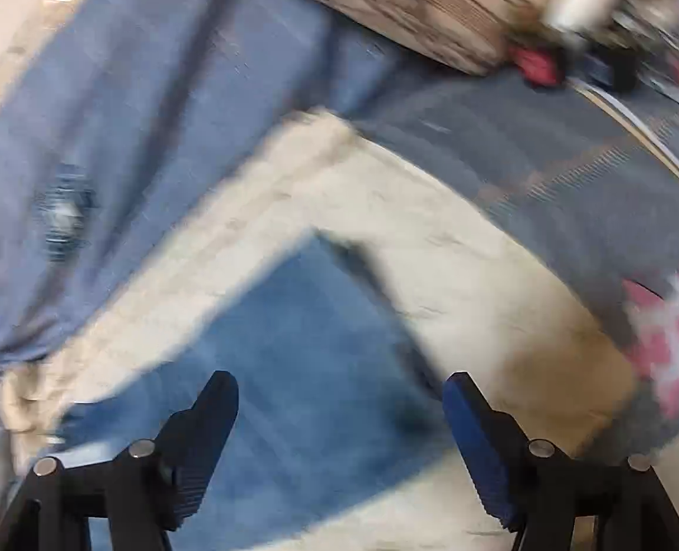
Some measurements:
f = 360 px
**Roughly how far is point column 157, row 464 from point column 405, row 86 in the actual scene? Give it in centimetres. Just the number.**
49.7

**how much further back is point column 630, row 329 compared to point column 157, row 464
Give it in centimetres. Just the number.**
9.1

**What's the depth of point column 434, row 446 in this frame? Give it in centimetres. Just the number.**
17.3

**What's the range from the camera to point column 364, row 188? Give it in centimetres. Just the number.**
31.1

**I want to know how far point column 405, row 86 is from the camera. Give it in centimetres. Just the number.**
44.0

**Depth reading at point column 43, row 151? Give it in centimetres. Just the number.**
41.6

